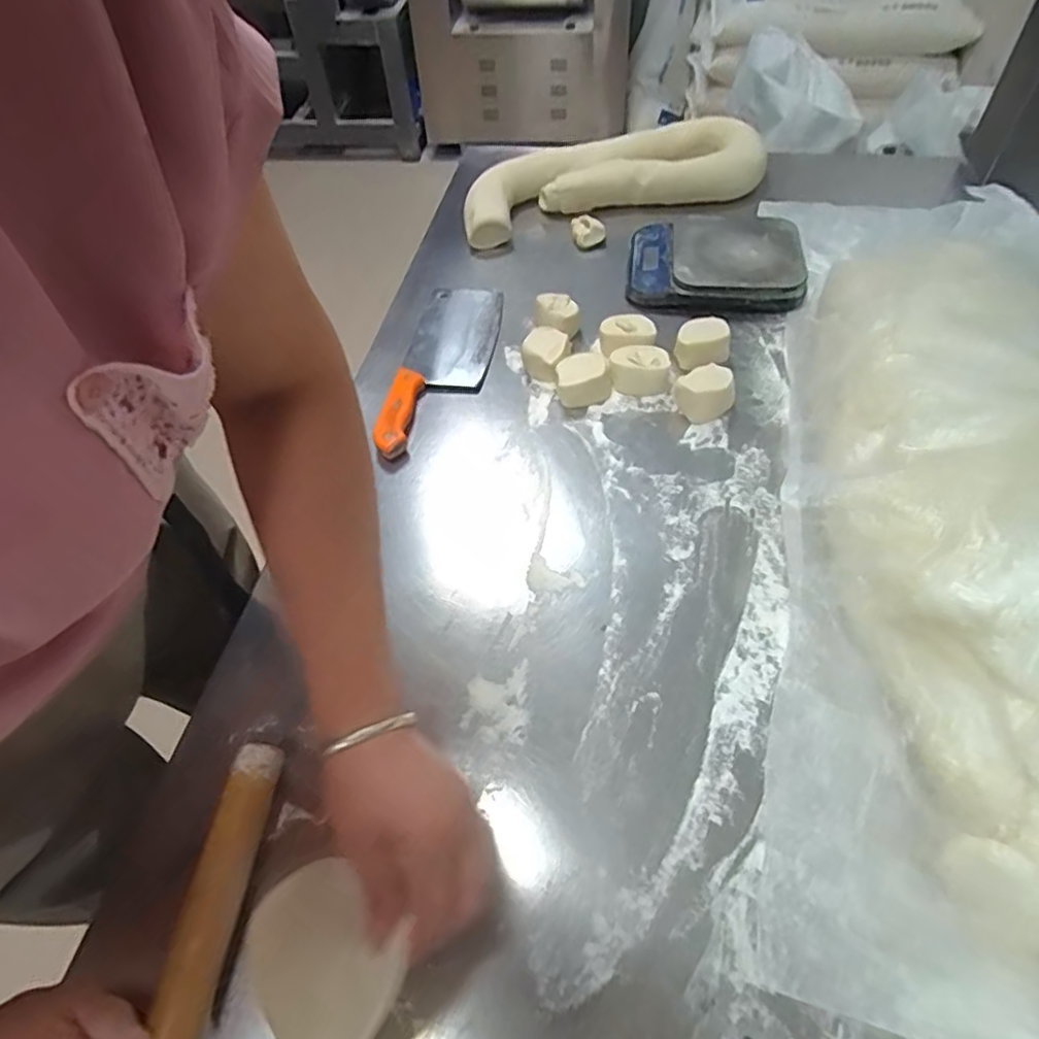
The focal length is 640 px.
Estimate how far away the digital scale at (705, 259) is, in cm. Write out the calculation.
Edge pixels: (627, 264), (806, 264)
Actual size ≈ 21.4 cm
Apparent size = 806 - 627 = 179 px
Depth = focal length · actual size / apparent size = 640 · 21.4 / 179 = 76.5 cm
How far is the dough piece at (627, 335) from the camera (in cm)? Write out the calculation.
Edge pixels: (598, 341), (655, 326)
Actual size ≈ 6.3 cm
Apparent size = √((655 - 598)² + (341 - 326)²) = 59 px
Depth = focal length · actual size / apparent size = 640 · 6.3 / 59 = 68.3 cm
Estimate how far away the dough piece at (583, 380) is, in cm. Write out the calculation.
Edge pixels: (583, 352), (583, 409)
Actual size ≈ 5.7 cm
Apparent size = 409 - 352 = 57 px
Depth = focal length · actual size / apparent size = 640 · 5.7 / 57 = 64.0 cm
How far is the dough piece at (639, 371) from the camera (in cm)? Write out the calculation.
Edge pixels: (609, 370), (671, 370)
Actual size ≈ 6.4 cm
Apparent size = 671 - 609 = 62 px
Depth = focal length · actual size / apparent size = 640 · 6.4 / 62 = 66.1 cm
